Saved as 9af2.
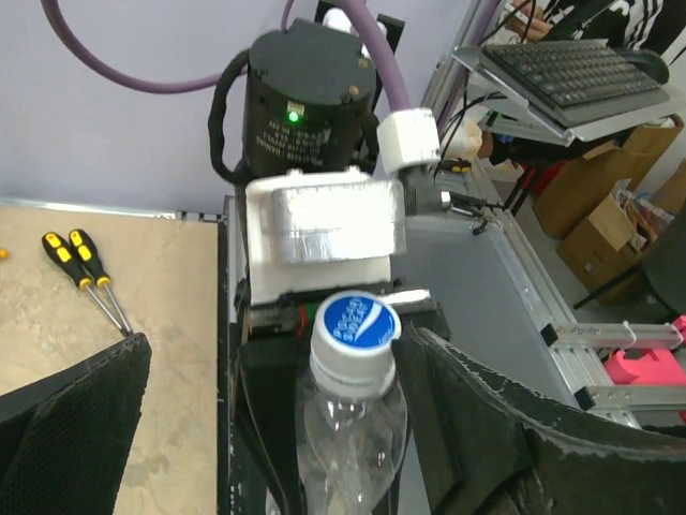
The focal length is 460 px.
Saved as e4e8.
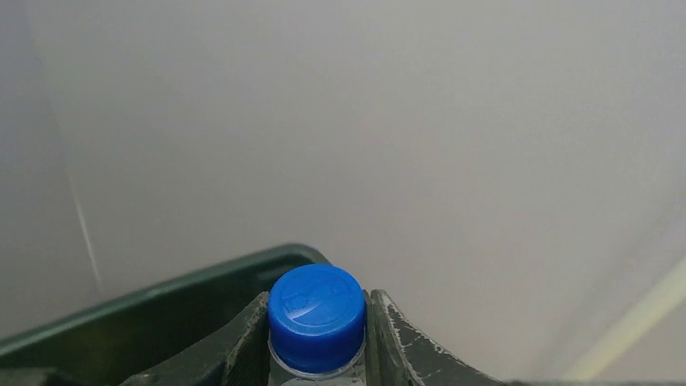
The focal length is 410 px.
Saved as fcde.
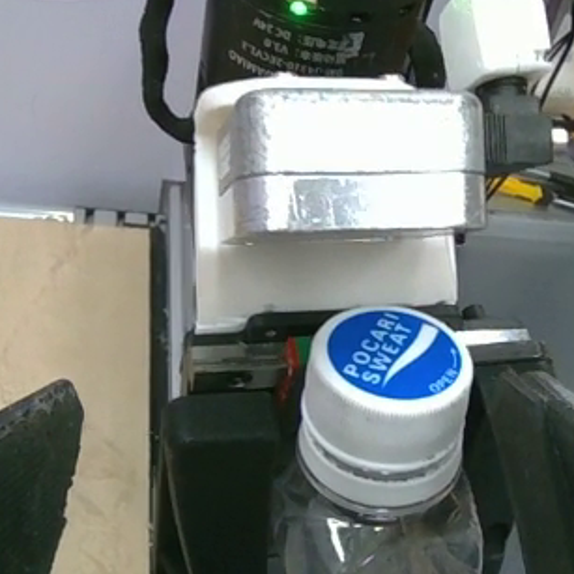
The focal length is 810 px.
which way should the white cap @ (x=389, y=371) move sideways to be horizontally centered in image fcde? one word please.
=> left
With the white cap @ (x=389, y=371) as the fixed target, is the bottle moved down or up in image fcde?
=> up
